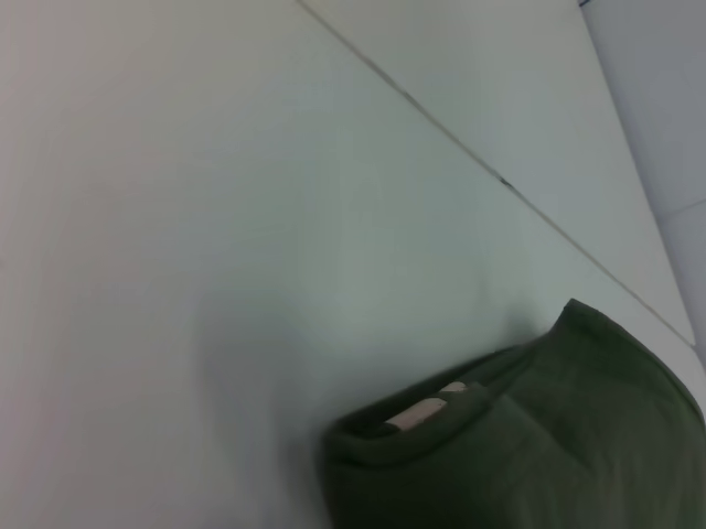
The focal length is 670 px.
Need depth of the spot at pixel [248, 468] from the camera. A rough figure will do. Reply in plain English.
About 17 cm.
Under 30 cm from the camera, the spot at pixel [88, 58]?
yes
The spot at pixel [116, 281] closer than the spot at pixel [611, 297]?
yes
